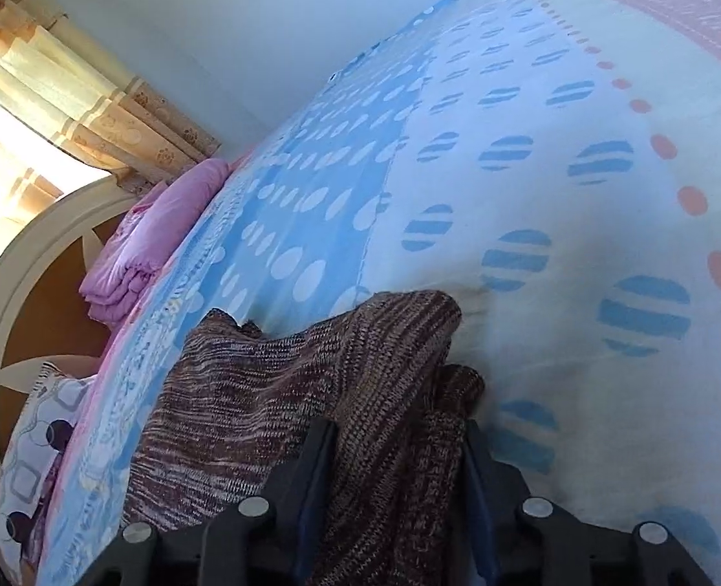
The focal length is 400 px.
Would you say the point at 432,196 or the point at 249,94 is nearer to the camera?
the point at 432,196

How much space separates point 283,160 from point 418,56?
25.0 centimetres

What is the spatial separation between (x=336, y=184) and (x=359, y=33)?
5.646 feet

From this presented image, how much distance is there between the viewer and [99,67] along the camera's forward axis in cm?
129.2

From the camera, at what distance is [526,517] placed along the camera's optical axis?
63mm

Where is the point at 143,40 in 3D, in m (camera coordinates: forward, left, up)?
(1.554, 1.179, 1.371)

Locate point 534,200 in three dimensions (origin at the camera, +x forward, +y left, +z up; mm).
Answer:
(142, -68, 38)

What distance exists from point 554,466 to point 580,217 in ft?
0.28

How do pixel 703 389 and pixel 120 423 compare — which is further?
pixel 120 423

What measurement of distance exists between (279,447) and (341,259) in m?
0.12

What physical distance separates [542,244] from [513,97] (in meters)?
0.13

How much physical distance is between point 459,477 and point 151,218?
1.20 metres

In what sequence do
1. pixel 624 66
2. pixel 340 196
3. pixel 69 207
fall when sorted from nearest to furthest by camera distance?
pixel 624 66
pixel 340 196
pixel 69 207

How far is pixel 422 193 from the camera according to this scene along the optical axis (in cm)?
20.4

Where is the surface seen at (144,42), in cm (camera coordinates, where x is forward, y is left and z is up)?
(155.9, 116.9, 135.7)

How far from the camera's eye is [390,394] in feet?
0.34

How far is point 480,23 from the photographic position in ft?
1.27

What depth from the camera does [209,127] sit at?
1.77 m

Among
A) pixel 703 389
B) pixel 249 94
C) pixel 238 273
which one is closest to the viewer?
pixel 703 389

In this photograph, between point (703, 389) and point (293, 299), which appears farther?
point (293, 299)

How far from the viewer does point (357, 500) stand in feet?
0.29

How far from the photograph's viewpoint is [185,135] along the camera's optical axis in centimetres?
160.0

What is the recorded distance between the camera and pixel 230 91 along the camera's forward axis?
6.334 feet
